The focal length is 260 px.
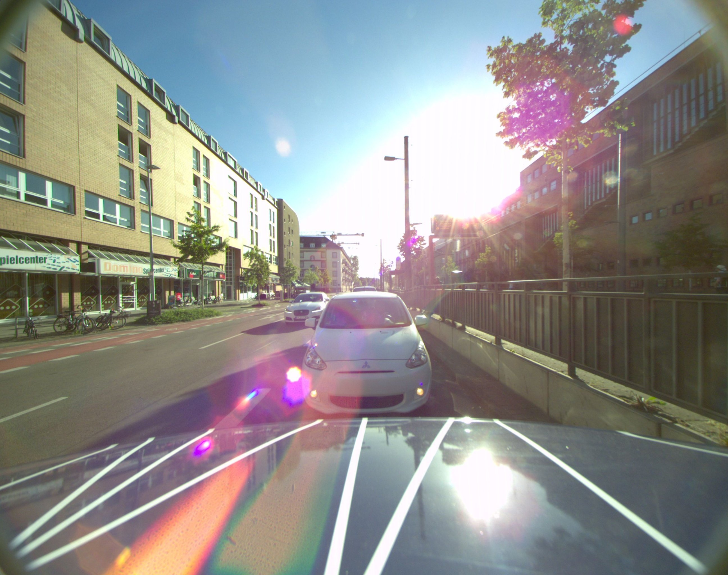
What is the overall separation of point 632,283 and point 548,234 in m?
15.9

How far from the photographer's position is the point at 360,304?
4412 mm

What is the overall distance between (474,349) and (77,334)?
1616 centimetres

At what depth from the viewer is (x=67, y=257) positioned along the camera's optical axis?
14485 mm

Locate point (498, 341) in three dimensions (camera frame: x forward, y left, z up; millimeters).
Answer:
(3856, -2010, -767)

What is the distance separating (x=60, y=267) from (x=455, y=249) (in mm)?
78230

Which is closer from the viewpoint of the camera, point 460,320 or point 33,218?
point 460,320

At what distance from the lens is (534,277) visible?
42.7 m

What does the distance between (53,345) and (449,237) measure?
14.7 metres

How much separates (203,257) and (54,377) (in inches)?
555

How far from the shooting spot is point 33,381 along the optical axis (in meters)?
5.32

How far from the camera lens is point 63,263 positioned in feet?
46.9

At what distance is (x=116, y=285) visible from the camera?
18.8 m

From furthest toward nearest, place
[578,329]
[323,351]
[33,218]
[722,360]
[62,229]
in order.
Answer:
[62,229], [33,218], [323,351], [578,329], [722,360]

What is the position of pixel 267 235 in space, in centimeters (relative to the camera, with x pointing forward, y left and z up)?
(4492, 1716, 969)

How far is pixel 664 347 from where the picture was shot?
1700 millimetres

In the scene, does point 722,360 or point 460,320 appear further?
point 460,320

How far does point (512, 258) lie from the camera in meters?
45.8

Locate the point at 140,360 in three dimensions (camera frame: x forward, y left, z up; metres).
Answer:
(6.68, 5.87, -1.83)

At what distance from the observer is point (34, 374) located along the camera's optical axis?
5798mm

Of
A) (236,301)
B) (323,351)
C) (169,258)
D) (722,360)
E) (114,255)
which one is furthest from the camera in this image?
(236,301)

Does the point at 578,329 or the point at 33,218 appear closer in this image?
the point at 578,329

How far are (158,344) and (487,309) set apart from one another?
1042cm
